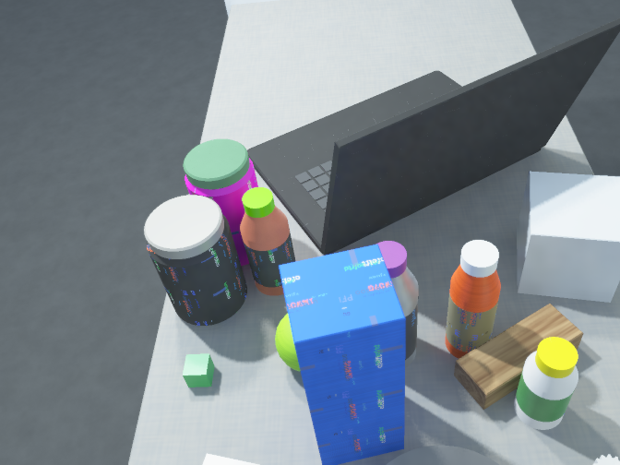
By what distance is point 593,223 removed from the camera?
1.824 ft

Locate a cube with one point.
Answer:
(198, 370)

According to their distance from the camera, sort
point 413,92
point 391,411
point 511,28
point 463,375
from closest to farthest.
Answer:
1. point 391,411
2. point 463,375
3. point 413,92
4. point 511,28

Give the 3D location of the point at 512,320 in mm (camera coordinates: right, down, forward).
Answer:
(204, 89, 599)

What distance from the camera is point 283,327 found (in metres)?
0.559

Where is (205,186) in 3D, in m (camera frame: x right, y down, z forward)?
(-0.105, -0.046, 0.599)

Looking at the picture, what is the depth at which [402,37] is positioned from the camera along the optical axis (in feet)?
3.286

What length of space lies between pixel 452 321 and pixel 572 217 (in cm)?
15.4

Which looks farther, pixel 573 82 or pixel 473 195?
pixel 473 195

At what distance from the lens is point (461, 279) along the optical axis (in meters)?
0.505

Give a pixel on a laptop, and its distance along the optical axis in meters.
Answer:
[422, 141], 0.569 meters

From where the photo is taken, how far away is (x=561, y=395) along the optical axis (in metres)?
0.475

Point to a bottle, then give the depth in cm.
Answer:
(547, 384), 47.3 cm

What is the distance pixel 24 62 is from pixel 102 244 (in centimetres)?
123.5

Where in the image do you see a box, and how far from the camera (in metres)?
[349, 351], 0.395 metres

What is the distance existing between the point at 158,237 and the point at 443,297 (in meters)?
0.297

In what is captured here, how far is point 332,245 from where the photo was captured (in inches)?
26.35

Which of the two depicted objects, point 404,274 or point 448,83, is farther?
point 448,83

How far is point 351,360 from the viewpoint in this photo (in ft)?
1.320

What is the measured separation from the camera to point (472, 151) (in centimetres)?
65.5

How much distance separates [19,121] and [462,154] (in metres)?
1.981
